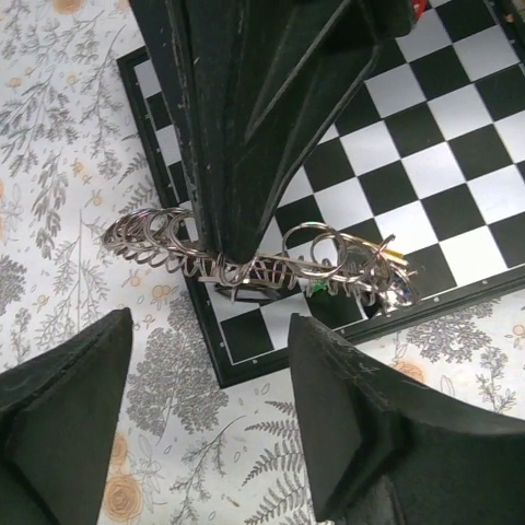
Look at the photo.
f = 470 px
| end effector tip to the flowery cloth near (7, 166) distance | 411 millimetres. |
